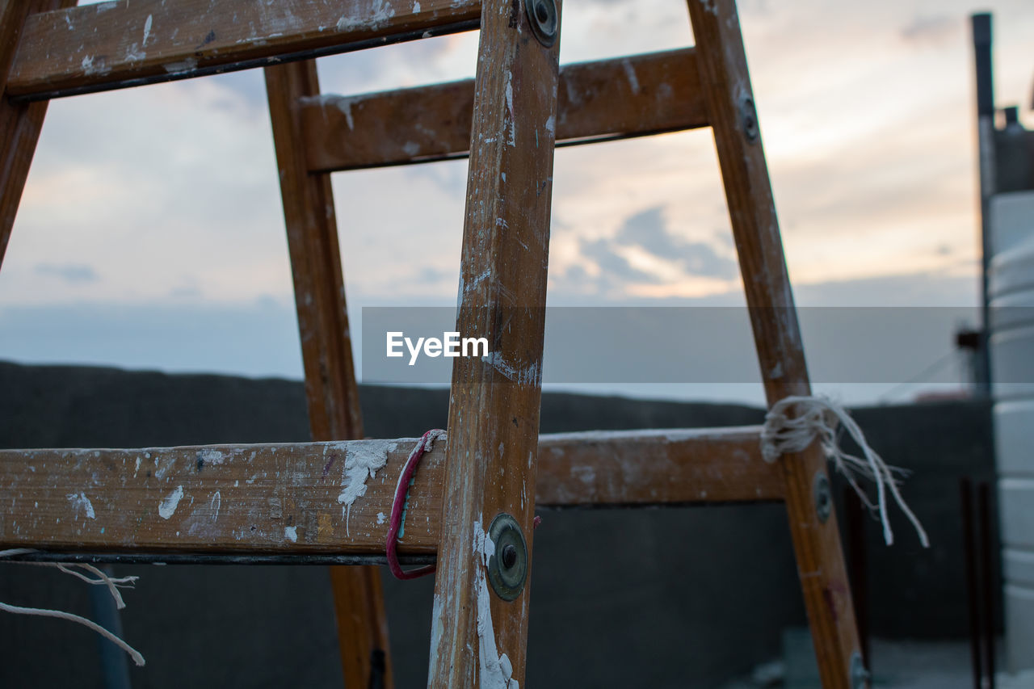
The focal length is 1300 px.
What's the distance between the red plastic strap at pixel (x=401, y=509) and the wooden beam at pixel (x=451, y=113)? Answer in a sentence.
Going straight from the red plastic strap at pixel (x=401, y=509) to the wooden beam at pixel (x=451, y=113) covers 46.7 cm.
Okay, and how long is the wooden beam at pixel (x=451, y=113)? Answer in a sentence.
The estimated length of the wooden beam at pixel (x=451, y=113) is 30.2 cm.
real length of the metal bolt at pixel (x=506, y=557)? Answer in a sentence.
The object referred to as the metal bolt at pixel (x=506, y=557) is roughly 3.9 cm long.
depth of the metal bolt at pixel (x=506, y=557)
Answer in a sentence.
In this image, the depth of the metal bolt at pixel (x=506, y=557) is roughly 58.6 cm.
